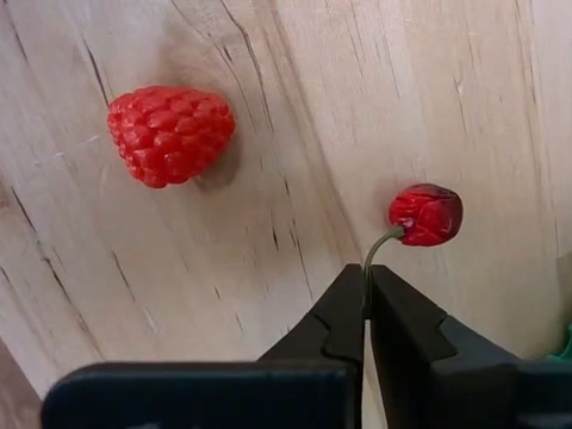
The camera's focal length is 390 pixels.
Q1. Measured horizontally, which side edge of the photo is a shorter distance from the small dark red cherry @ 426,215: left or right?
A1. right

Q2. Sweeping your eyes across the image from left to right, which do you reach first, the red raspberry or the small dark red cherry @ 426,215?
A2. the red raspberry

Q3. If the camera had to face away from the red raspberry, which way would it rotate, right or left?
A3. right

